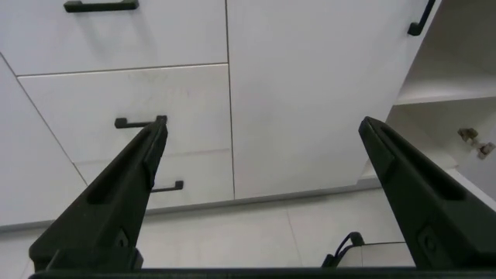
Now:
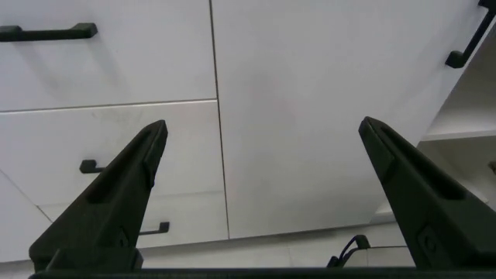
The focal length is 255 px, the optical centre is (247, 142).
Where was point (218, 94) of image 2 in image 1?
[228, 58]
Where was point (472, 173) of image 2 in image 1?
[445, 141]
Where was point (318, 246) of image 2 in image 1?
[313, 209]
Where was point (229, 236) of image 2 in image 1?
[234, 197]
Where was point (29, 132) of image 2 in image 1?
[76, 92]
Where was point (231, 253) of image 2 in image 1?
[236, 216]
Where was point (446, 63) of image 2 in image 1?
[408, 32]
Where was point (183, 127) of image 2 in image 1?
[199, 88]
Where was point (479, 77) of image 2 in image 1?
[447, 56]
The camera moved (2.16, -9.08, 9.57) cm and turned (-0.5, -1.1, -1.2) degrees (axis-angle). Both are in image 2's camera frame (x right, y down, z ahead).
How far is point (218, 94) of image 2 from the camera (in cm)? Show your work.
Same point in image 1: (228, 58)
Lens distortion: small
With the camera's turn undone = (228, 58) rotated by (0.5, 1.1, 1.2) degrees = (235, 55)
Disparity in y = 55 - 94 = -39 px
Pixels from centre = 55 - 142 = -87 px
Depth = (focal length * move down - pixels from centre * move ahead) / disparity = (255 * (-9.08) - (-87) * 9.57) / (-39) = (-2315.4 - (-832.59)) / (-39) = -1482.81 / (-39) = 38.0 cm
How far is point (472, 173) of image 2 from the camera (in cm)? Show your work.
Same point in image 1: (445, 141)
Lens distortion: small
With the camera's turn undone = (445, 141) rotated by (0.5, 1.1, 1.2) degrees = (453, 143)
Disparity in y = 143 - 173 = -30 px
Pixels from centre = 143 - 142 = 1 px
Depth = (focal length * move down - pixels from centre * move ahead) / disparity = (255 * (-9.08) - 1 * 9.57) / (-30) = (-2315.4 - 9.57) / (-30) = -2324.97 / (-30) = 77.5 cm
